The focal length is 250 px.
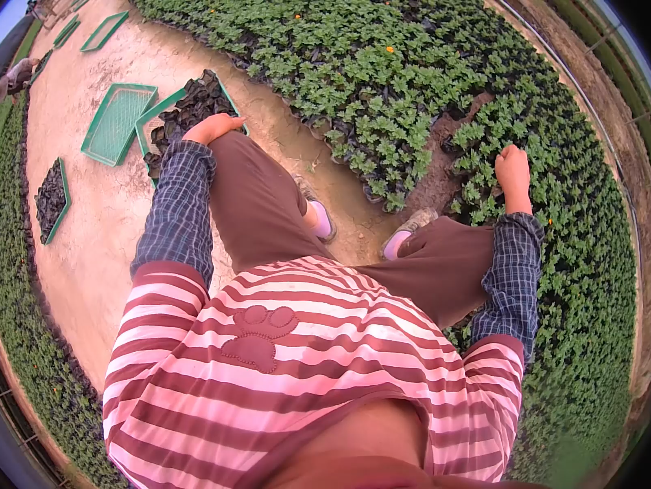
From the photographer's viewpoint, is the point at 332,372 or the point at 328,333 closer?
the point at 332,372

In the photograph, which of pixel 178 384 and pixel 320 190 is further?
pixel 320 190

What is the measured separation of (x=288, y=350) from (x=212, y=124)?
40.7cm

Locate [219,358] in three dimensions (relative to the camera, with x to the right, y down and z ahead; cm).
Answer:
(-8.2, 9.0, 17.2)

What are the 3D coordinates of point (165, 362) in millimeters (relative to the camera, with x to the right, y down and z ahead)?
(-124, 93, 152)

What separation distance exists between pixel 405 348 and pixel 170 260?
0.272m

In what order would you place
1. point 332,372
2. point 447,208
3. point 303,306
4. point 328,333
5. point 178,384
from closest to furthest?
1. point 178,384
2. point 332,372
3. point 328,333
4. point 303,306
5. point 447,208

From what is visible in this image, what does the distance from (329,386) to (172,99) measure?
1.123 metres

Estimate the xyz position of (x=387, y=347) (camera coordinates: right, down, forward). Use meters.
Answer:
(0.063, 0.103, 0.232)

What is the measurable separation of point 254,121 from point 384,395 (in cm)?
92.2

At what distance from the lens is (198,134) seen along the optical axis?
0.365 m

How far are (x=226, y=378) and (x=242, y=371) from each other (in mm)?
15

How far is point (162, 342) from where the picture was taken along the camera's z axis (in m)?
0.169

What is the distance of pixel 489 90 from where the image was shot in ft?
2.671

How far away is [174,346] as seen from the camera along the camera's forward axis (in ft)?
0.565

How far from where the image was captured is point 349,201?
82.7 centimetres

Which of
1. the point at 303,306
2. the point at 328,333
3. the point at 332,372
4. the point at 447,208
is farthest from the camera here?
the point at 447,208

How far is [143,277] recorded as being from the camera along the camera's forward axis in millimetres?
217

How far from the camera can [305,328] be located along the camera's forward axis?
8.68 inches

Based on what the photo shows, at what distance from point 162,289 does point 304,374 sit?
16.2 centimetres

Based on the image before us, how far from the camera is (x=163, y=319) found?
18.6cm

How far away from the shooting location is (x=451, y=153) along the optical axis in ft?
2.612
